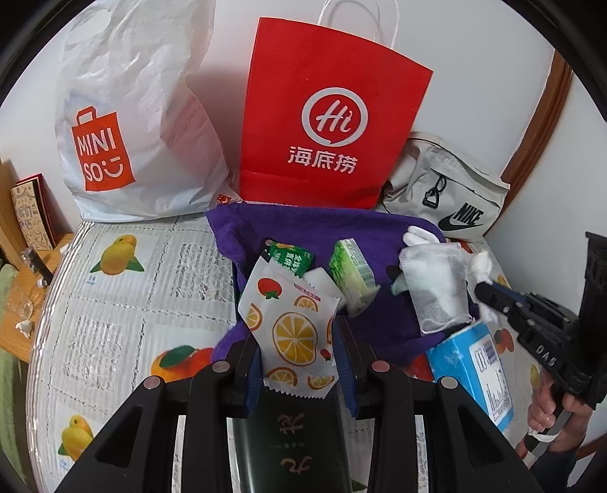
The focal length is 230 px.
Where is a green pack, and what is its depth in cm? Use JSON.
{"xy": [350, 273], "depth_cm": 23.8}
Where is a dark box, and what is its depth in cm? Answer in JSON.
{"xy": [291, 435], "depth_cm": 12.6}
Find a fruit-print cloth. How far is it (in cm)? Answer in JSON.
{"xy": [125, 288], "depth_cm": 21.6}
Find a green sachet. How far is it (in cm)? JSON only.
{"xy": [289, 257], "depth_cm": 25.7}
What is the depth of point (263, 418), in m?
0.130
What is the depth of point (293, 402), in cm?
14.1
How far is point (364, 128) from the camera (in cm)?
26.3
